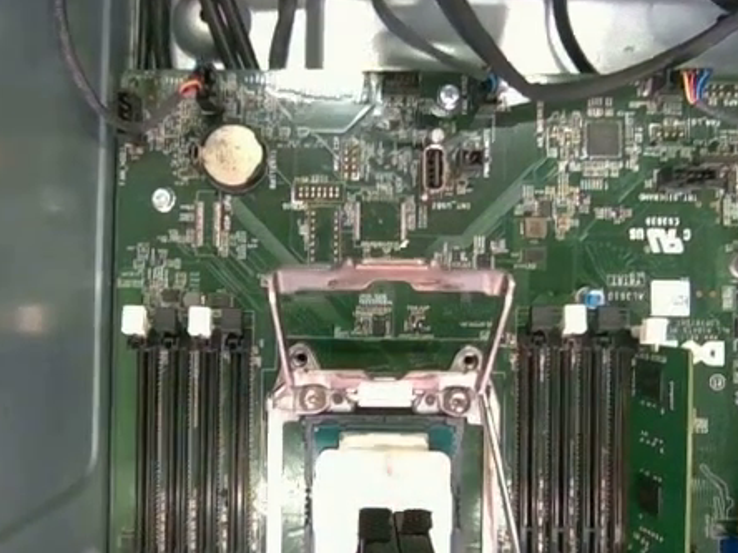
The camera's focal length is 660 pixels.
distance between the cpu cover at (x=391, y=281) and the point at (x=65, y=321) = 10 cm.
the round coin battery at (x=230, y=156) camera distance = 21 cm.
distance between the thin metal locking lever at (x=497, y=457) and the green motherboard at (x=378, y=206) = 9 cm.
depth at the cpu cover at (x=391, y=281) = 22 cm.
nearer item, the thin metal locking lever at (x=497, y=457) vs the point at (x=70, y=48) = The point at (x=70, y=48).
